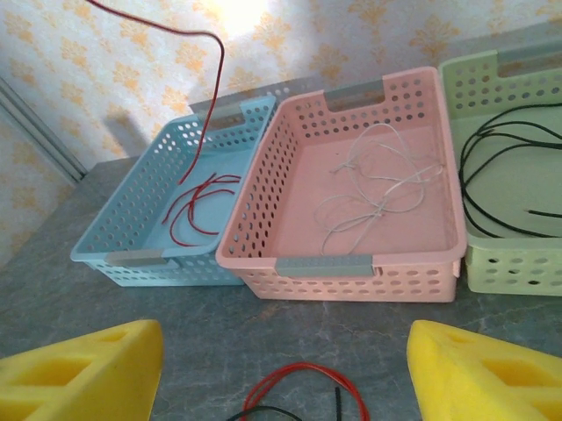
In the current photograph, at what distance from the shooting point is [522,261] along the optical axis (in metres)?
0.24

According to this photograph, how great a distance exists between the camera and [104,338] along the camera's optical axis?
0.08m

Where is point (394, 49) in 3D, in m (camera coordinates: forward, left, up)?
(0.471, -0.152, 0.219)

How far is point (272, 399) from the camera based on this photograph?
292mm

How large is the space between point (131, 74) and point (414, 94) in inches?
18.59

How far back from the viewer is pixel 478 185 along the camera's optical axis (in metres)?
0.37

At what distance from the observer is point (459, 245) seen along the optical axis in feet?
0.78

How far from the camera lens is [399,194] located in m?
0.40

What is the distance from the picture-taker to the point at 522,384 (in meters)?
0.07

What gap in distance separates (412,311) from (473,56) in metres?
0.32

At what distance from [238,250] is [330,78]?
1.049 ft

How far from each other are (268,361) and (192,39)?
1.550 feet

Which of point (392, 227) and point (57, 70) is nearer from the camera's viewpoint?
point (392, 227)

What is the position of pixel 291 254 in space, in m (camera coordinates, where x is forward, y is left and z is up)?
(0.393, -0.008, -0.054)

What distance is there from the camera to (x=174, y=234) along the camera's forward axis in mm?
494

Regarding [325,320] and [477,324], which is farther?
[325,320]

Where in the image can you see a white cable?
[378, 188]

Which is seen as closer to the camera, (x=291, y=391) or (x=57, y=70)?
(x=291, y=391)
